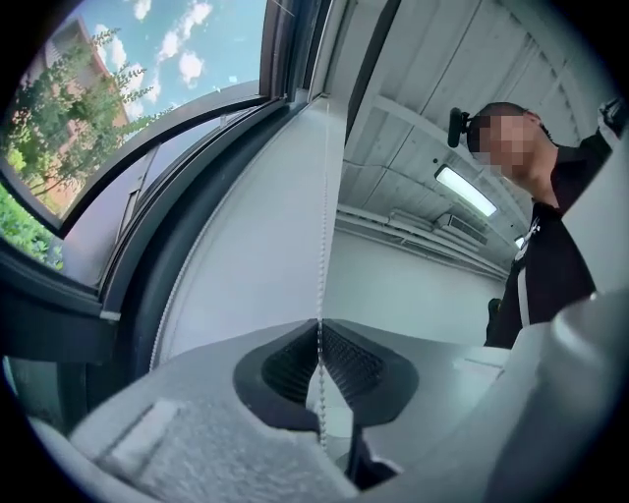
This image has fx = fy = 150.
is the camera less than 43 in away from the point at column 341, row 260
no
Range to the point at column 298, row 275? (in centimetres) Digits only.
23.0
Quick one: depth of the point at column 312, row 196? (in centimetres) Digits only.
30.7
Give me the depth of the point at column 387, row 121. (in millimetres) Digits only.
1015
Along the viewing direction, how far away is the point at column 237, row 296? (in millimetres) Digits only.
200
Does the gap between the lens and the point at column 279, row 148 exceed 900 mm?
no
